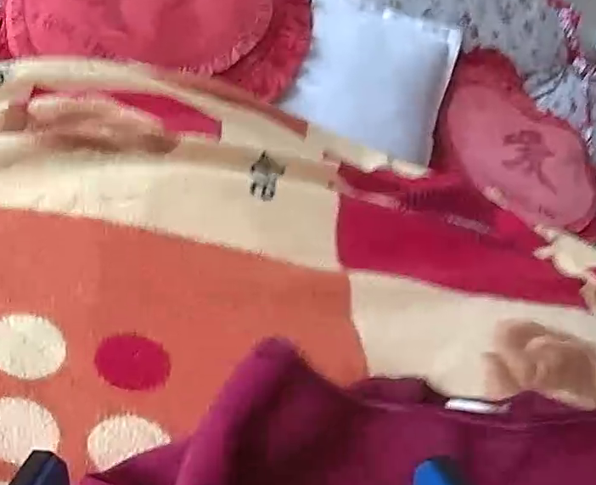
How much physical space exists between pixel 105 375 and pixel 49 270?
0.207ft

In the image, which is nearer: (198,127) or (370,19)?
(198,127)

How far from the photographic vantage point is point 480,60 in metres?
0.878

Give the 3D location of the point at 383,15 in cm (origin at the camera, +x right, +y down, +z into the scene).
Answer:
(14.1, -36.2, 76.7)

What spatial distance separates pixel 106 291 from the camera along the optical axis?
0.242m

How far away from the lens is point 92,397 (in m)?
0.211

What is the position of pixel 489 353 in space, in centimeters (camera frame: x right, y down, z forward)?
(12.5, 6.8, 31.6)

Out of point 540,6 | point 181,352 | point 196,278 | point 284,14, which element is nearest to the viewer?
point 181,352

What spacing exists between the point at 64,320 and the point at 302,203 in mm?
181

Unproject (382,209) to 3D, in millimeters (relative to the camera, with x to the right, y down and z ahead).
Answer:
(64, -26, 391)

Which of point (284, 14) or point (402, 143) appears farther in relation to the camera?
point (402, 143)

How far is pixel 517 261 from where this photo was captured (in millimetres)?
437

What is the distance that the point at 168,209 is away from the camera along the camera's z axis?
294 mm

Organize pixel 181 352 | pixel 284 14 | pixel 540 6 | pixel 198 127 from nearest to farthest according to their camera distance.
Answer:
pixel 181 352 → pixel 198 127 → pixel 284 14 → pixel 540 6

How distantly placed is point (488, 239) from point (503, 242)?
3.1 cm

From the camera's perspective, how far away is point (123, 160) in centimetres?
30.4

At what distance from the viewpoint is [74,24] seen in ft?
1.829

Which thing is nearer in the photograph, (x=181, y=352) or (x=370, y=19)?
(x=181, y=352)

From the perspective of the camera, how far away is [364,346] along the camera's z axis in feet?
0.931

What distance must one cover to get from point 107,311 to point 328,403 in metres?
0.113

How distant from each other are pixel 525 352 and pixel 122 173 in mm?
287

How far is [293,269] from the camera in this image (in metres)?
0.305

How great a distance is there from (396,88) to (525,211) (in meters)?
0.299
